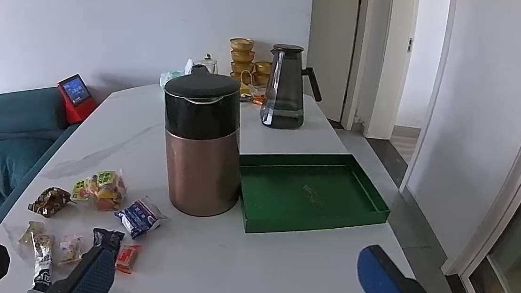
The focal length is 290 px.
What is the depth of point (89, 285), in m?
0.09
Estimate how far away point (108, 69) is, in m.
1.23
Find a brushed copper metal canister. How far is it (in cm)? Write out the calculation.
Pixel: (200, 173)
Endpoints: (165, 142), (238, 141)
Apparent size = √((238 − 165)² + (142 − 141)²) = 73 px
Actual size ≈ 12.9 cm
Depth = focal length × actual size ÷ apparent size = 290 × 12.9 ÷ 73 = 51.2 cm
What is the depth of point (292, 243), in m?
0.50
